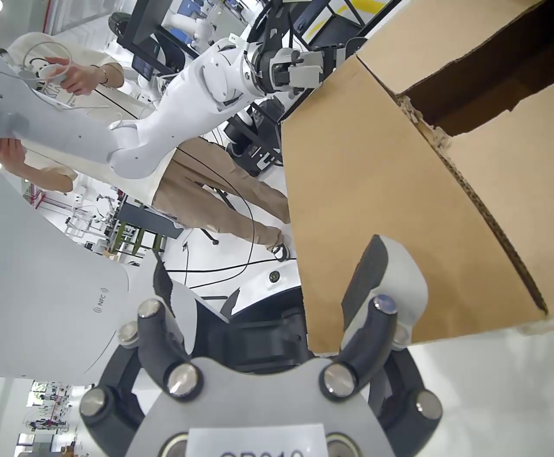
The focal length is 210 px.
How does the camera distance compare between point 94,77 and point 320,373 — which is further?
point 94,77

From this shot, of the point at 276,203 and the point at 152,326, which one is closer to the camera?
the point at 152,326

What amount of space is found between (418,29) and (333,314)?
27.2cm

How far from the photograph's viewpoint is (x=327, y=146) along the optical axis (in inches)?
8.08

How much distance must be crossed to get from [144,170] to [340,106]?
0.477 m

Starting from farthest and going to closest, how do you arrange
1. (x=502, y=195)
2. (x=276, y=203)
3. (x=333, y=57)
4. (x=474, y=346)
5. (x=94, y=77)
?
(x=276, y=203), (x=94, y=77), (x=333, y=57), (x=474, y=346), (x=502, y=195)

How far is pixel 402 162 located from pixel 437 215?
4.8cm

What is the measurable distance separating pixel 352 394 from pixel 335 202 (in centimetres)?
14.1

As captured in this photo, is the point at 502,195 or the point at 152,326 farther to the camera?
the point at 502,195

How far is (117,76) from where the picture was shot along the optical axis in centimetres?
58.6

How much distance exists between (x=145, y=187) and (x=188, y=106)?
0.462 metres

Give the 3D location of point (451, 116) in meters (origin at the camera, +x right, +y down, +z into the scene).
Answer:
(0.234, -0.150, 0.259)

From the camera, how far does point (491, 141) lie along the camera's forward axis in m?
0.116

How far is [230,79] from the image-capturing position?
0.332 m

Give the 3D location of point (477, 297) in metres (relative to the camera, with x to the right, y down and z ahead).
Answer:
(0.101, 0.034, 0.099)

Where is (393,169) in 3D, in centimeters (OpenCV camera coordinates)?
(8.7, -4.3, 15.0)

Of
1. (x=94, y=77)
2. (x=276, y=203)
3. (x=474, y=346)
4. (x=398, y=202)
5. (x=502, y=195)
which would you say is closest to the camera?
(x=502, y=195)

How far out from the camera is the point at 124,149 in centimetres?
43.7

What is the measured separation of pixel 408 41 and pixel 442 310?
24.0 centimetres

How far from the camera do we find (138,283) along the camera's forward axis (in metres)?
0.092

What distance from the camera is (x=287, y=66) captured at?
0.270 metres

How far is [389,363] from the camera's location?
3.03 inches

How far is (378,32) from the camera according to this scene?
0.713 feet
